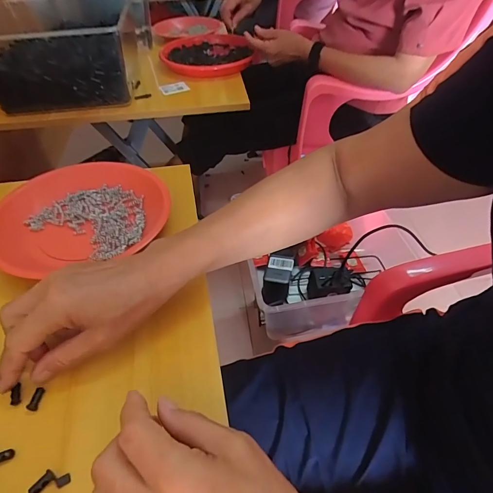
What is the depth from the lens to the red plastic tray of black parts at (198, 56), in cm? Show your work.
Edges: (163, 62), (252, 50)
Physical size parallel to the image plane ≈ 22.3 cm
Size in the image = √((252 − 163)² + (62 − 50)²) = 90 px
Focal length ≈ 360 px
Distance from the camera = focal length × physical size ÷ size in the image = 360 × 22.3 ÷ 90 = 89.2 cm
